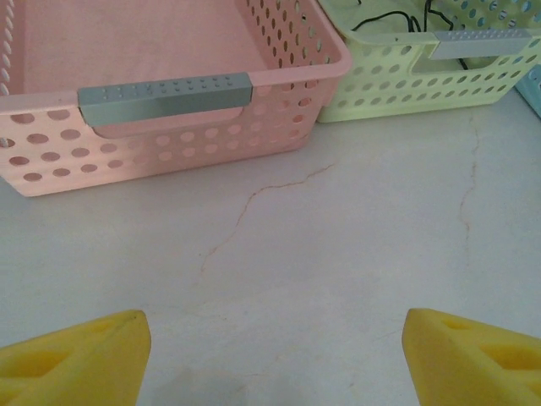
Does the camera see the spot at pixel column 50, row 362 from a shorter distance than the spot at pixel column 26, row 298?
=> yep
Is the spot at pixel column 318, row 62 at a shallower depth than the spot at pixel column 349, row 134?
=> yep
How far off is the spot at pixel column 211, row 331 from whoever took this picture, in inches?
=> 7.1
Range to the spot at pixel column 118, row 174, in inches?
=> 8.2
